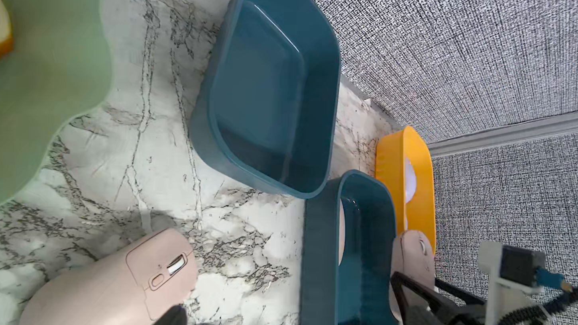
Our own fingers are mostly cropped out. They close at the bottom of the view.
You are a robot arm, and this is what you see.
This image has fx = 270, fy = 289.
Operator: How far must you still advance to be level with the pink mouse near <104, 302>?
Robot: The pink mouse near <104, 302> lies ahead of the gripper tips, along the gripper axis, by 5.3 centimetres.
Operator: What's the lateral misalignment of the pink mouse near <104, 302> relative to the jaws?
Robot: Lining my fingers up with the pink mouse near <104, 302> takes a sideways move of 11.9 centimetres to the left.
